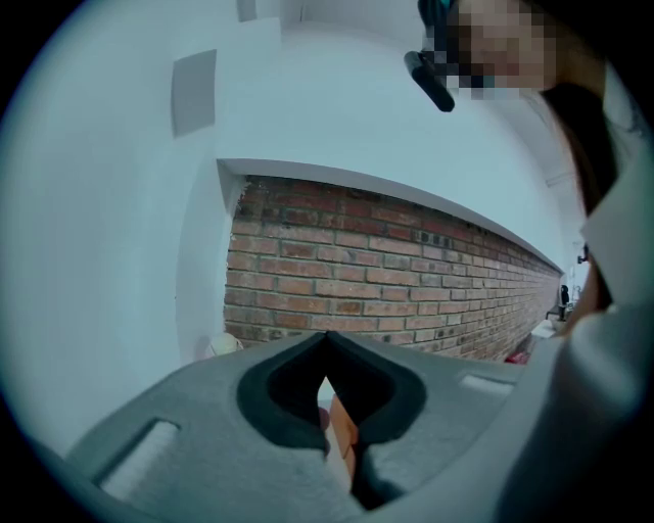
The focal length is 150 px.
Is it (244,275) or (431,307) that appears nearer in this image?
(244,275)

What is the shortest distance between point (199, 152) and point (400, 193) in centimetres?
59.7

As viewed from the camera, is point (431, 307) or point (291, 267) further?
point (431, 307)

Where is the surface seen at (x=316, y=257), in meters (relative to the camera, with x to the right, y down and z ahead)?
(-0.034, -0.003, 0.508)

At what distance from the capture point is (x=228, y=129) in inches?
12.94

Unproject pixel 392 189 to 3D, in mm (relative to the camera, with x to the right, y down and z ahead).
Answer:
(215, -225, 453)

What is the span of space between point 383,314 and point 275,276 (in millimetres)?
405

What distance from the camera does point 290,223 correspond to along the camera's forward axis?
502 mm

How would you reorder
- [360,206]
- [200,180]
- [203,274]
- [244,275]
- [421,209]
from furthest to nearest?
1. [421,209]
2. [360,206]
3. [244,275]
4. [203,274]
5. [200,180]

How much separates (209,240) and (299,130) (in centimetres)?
40.7

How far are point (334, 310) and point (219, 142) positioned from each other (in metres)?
0.63

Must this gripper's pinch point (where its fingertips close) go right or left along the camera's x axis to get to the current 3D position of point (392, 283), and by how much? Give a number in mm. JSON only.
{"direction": "right", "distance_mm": 238}

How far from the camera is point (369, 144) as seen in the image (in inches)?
15.58

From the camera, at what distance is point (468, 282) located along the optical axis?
0.60m

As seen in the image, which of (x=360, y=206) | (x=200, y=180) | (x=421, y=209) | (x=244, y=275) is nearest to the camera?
(x=200, y=180)

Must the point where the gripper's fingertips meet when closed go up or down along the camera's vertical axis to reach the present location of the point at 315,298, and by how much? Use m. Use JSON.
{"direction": "down", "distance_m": 0.079}

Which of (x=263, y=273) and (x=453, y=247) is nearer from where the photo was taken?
(x=263, y=273)

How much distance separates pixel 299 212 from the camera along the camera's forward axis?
508 mm

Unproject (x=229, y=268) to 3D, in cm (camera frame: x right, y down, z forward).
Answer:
(-32.3, 3.1, 46.4)

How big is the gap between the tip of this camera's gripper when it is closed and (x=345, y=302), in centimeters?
41.7

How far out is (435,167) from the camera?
0.43 metres

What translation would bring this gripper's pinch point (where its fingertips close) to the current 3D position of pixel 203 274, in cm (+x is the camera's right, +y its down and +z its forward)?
(-34.4, -1.1, 24.7)

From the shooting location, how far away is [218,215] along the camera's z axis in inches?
15.69

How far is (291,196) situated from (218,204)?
239mm

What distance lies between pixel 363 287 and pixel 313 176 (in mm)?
400

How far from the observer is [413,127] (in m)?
0.43

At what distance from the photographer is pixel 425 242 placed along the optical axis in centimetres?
57.4
